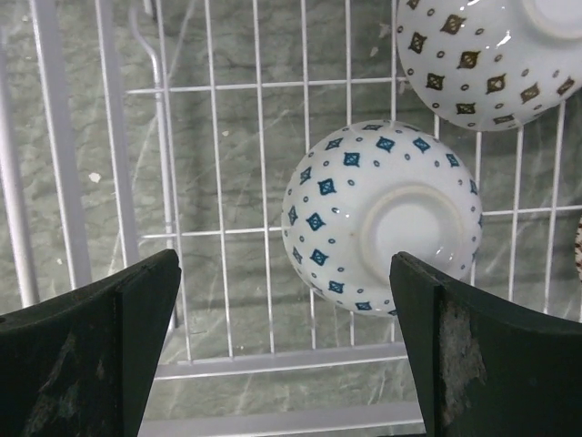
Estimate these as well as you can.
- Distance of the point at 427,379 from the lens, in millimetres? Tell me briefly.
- The point at 427,379 sits 109 mm from the camera.
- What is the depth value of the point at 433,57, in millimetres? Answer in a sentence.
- The distance between the lens and the point at 433,57 is 184 mm.
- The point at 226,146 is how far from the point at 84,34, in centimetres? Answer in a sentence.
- The vector from the point at 84,34 to the point at 226,146 has a length of 12.0 cm.
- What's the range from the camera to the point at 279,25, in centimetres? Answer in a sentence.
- Measured from the camera, the point at 279,25 is 24.4 cm away.
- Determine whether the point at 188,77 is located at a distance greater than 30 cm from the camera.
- No.
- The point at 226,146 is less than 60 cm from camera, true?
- Yes.
